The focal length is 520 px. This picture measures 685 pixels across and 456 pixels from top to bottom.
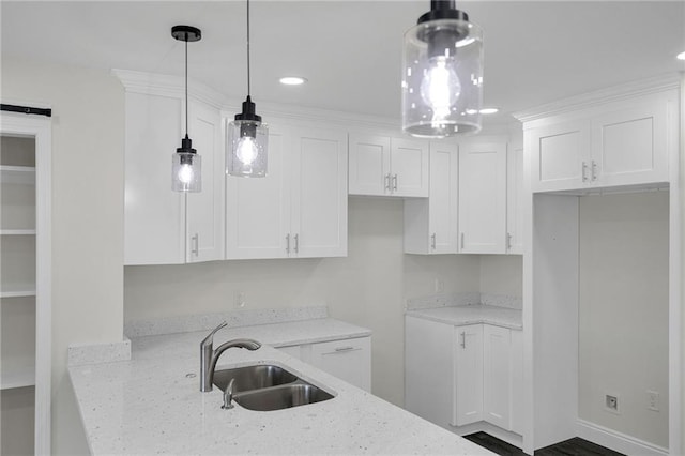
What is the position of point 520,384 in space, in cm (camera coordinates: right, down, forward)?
(133, 117, 390)

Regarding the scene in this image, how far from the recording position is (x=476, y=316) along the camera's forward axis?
14.3 ft

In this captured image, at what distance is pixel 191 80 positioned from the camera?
3.02 meters

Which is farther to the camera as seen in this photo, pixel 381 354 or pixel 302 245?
pixel 381 354

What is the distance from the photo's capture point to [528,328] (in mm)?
3814

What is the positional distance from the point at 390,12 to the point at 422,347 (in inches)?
119

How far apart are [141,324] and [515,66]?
9.19ft

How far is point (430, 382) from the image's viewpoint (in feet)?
14.2

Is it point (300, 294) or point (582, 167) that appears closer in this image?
point (582, 167)

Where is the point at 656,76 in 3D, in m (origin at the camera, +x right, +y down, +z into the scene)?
(1.77, -0.85, 2.95)

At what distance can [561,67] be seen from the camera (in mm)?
2807

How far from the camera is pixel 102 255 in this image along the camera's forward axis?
2.82 metres

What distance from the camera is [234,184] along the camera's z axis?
350 centimetres

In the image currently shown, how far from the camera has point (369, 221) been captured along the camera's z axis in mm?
4473

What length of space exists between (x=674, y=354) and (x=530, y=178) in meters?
1.46

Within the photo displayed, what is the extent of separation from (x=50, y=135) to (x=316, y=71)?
4.67 feet

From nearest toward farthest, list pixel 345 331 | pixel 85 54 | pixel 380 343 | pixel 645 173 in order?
pixel 85 54
pixel 645 173
pixel 345 331
pixel 380 343

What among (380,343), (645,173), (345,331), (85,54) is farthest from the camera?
(380,343)

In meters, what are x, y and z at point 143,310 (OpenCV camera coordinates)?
(-1.33, 0.56, 3.52)

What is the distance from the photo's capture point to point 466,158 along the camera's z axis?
4.49m

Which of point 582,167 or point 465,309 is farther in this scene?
point 465,309

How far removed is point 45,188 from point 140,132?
0.57 m

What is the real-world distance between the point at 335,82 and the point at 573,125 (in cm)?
165
